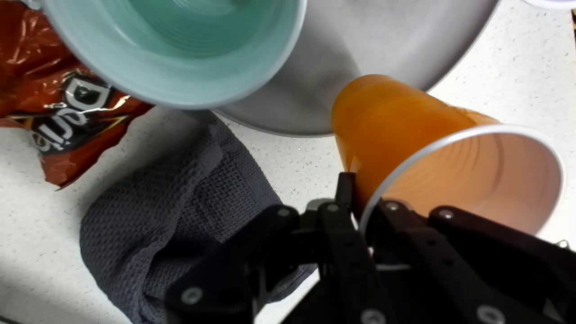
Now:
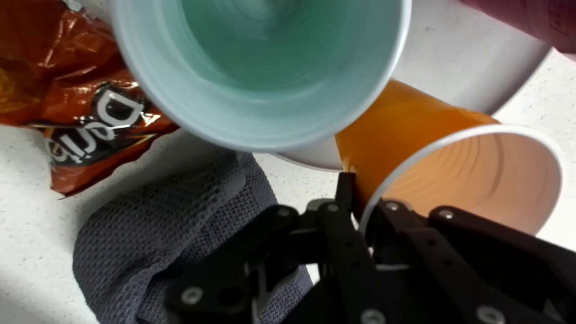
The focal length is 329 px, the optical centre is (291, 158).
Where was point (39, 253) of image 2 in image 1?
[52, 247]
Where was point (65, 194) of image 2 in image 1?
[60, 185]
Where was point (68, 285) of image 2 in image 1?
[85, 275]
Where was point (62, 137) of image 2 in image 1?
[41, 127]
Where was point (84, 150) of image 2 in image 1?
[63, 137]
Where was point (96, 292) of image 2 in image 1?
[104, 274]
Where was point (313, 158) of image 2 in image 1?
[289, 126]
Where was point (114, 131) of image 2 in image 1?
[85, 115]
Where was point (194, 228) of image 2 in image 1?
[179, 202]
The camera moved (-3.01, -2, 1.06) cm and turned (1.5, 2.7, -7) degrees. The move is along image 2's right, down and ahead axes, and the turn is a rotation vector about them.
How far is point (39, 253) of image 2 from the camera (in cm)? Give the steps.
In image 1: (52, 247)
Lens distortion: small
Corrected for the turn = (52, 247) rotated by (-1.5, -2.7, 7) degrees = (16, 228)
Shift in y = 228 - 253 = -25 px
Pixels from centre = 228 - 158 = 70 px
Depth = (focal length * move down - pixels from centre * move ahead) / shift = (329 * (-2) - 70 * 1.06) / (-25) = (-658 - 74.2) / (-25) = -732.2 / (-25) = 29.3 cm
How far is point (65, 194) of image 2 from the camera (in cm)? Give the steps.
In image 1: (60, 185)
Lens distortion: small
Corrected for the turn = (60, 185) rotated by (-1.5, -2.7, 7) degrees = (34, 164)
Shift in x = 34 - 65 = -31 px
Pixels from centre = 34 - 291 = -257 px
Depth = (focal length * move right - pixels from centre * move ahead) / shift = (329 * (-3.01) - (-257) * 1.06) / (-31) = (-990.29 - (-272.42)) / (-31) = -717.87 / (-31) = 23.2 cm
